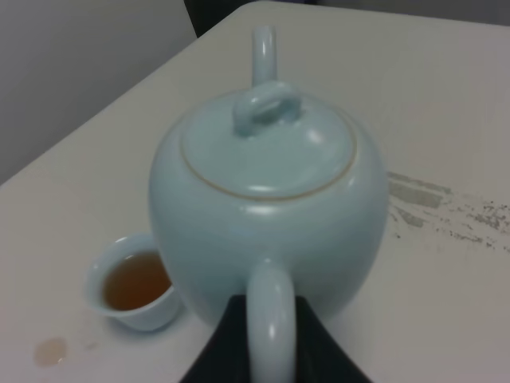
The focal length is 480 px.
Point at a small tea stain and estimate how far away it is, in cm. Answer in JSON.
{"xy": [52, 350], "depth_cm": 28.8}
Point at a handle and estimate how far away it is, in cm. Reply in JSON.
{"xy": [271, 332], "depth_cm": 9.1}
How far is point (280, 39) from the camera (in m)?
0.545
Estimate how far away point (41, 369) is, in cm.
28.0
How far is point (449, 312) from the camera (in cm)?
26.8
